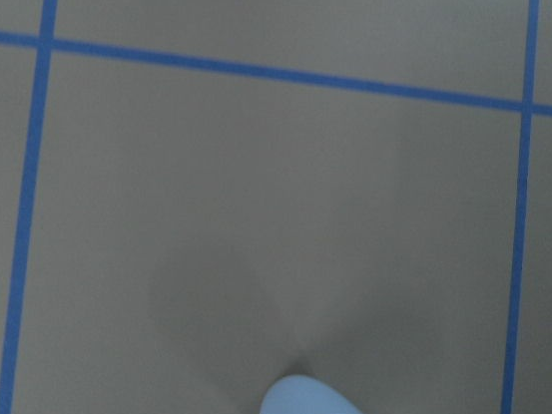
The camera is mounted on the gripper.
| depth at the point at [199, 177] | 35.9 cm |
| closer: the point at [67, 106] or the point at [460, 256] | the point at [67, 106] |
| the point at [178, 345] camera distance | 35.5 cm |
| camera-to-point at [103, 55] distance | 34.6 cm |
